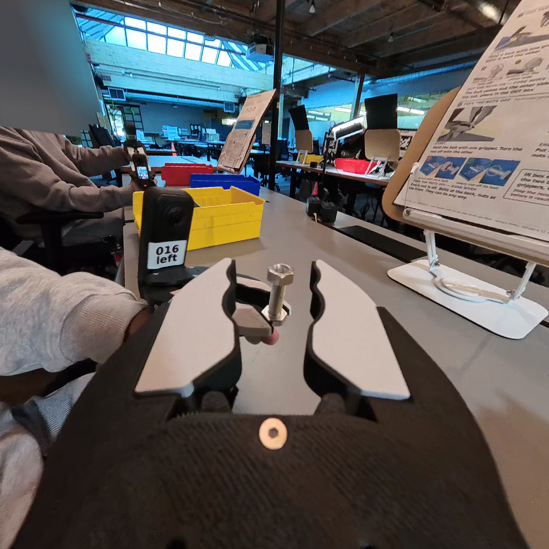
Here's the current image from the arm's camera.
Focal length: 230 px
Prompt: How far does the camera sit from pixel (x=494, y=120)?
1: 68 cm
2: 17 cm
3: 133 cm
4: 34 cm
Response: 4

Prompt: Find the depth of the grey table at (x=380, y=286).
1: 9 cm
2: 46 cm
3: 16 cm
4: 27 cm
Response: 2

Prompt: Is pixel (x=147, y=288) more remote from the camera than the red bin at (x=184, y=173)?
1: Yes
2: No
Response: 2

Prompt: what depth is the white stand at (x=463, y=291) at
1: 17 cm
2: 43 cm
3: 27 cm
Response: 2

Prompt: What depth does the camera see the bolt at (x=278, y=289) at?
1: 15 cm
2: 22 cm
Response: 1

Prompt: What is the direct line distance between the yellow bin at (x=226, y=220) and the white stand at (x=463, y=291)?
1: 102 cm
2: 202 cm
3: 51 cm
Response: 3

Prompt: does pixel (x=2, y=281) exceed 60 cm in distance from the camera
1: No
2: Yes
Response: 1

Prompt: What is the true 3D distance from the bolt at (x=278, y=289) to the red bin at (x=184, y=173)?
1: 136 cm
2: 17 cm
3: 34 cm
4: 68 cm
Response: 1

